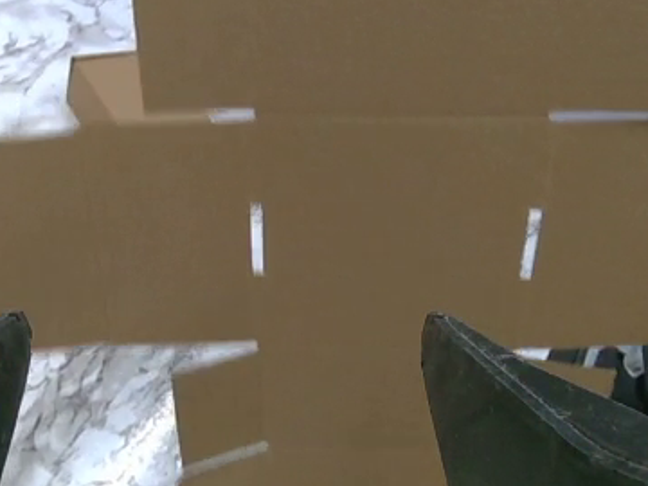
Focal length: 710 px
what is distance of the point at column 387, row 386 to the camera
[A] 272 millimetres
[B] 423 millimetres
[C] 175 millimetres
A
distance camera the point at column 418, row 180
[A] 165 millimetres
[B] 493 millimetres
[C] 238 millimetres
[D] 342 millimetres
C
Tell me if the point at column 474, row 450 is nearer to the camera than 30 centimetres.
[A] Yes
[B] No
A
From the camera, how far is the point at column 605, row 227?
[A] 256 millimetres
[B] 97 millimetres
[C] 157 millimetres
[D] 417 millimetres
A
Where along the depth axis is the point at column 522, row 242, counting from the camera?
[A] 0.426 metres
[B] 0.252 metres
B
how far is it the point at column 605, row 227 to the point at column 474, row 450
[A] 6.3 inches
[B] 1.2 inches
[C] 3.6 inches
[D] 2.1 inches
A
